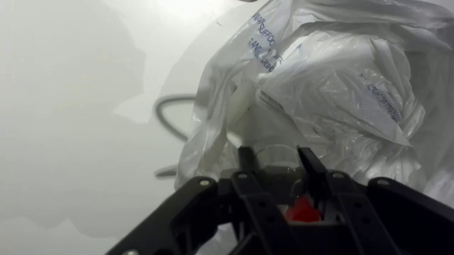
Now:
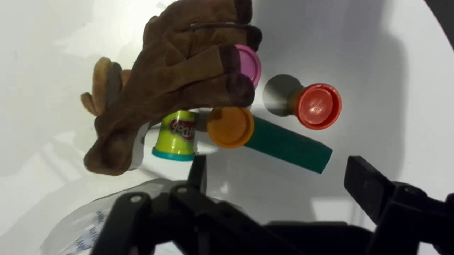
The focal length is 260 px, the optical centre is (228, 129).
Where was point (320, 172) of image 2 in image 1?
out of view
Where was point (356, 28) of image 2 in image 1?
out of view
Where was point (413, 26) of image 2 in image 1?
out of view
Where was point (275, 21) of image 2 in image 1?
out of view
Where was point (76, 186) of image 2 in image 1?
[202, 50]
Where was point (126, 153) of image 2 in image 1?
out of view
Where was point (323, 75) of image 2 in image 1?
out of view
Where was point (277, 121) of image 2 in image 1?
out of view
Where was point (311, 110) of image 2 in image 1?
out of view
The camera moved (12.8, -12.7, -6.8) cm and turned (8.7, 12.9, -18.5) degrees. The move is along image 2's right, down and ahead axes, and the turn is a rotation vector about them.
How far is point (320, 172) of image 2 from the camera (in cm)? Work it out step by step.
In image 1: out of view, so can't triangulate
Estimated depth ≈ 32.9 cm
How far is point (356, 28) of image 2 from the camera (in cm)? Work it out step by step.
In image 1: out of view, so can't triangulate
Estimated depth ≈ 32.3 cm
